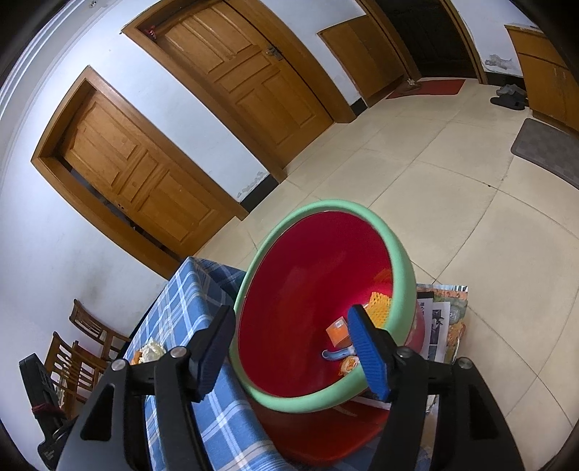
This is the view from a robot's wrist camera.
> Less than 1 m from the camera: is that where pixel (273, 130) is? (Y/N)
N
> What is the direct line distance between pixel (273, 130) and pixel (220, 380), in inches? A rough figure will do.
78 in
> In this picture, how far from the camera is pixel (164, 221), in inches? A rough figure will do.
73 in
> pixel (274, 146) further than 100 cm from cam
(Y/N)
Y
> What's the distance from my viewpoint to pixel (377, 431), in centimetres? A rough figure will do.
22 cm
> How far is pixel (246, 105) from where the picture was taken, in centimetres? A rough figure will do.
157 cm
